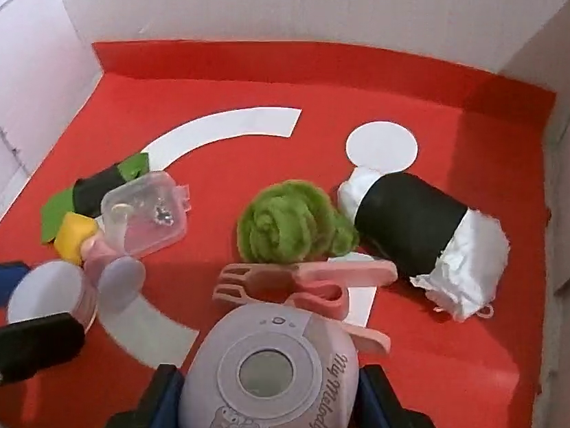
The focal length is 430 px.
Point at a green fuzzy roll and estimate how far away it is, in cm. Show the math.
Pixel: (294, 221)
Edges: (289, 180), (299, 262)
Span in the image = √((299 − 289)² + (262 − 180)²) = 83 px
Actual span ≈ 2.9 cm
Distance from the camera = focal length × actual span ÷ span in the image = 430 × 2.9 ÷ 83 = 15.0 cm
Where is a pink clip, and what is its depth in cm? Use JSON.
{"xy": [305, 283], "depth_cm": 13.5}
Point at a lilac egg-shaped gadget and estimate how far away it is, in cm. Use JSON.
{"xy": [267, 407], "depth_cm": 9.8}
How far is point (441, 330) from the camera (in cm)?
13.2
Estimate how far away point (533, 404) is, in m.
0.11
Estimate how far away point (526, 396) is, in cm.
11.4
